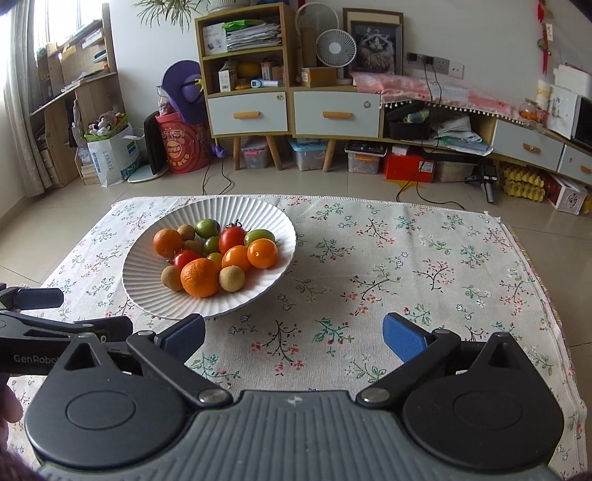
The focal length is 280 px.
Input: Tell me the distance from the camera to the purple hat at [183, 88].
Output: 107.2 cm
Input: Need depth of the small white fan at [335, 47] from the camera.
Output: 93.4 cm
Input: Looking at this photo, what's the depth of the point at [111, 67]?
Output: 118.3 cm
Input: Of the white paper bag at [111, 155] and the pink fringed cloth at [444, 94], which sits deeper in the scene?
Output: the white paper bag
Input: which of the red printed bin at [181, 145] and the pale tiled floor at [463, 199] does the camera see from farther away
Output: the red printed bin
